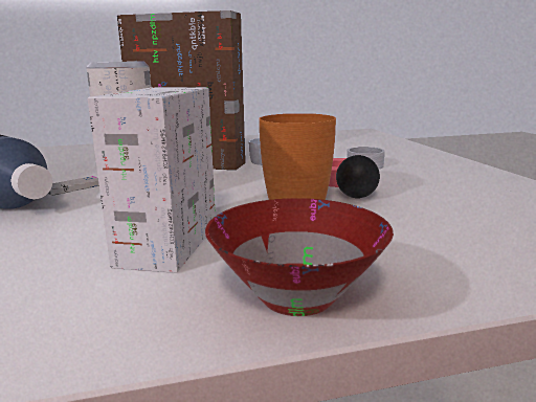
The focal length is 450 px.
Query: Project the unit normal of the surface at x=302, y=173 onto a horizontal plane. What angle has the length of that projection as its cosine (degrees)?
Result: 6
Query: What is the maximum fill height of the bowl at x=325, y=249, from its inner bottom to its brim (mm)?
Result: 43
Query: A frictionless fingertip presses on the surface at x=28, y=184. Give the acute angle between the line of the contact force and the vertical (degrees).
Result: 90
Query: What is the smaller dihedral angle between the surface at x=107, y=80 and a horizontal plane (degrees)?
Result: 90
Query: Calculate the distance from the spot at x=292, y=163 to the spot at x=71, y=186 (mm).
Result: 256
